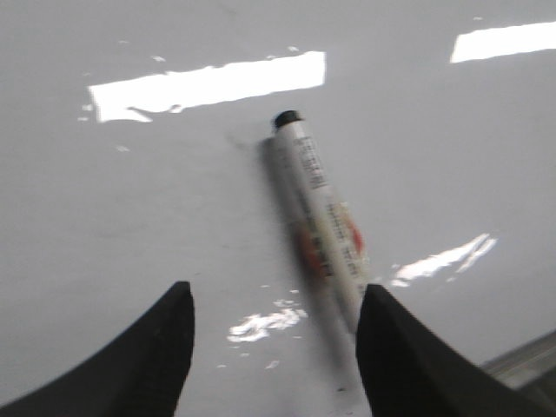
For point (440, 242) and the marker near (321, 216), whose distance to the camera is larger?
Of point (440, 242) and the marker near (321, 216), the one farther from the camera is point (440, 242).

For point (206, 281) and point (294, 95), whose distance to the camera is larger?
Of point (206, 281) and point (294, 95), the one farther from the camera is point (294, 95).

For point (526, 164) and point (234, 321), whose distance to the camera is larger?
Of point (526, 164) and point (234, 321), the one farther from the camera is point (526, 164).

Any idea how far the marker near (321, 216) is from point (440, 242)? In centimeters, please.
The vector from the marker near (321, 216) to point (440, 242) has a length of 8.1 cm.

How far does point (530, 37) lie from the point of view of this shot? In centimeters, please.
Relative to the camera, point (530, 37) sits at a depth of 29.2 cm.

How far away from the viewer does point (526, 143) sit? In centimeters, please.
The scene depth at point (526, 143) is 27.2 cm.

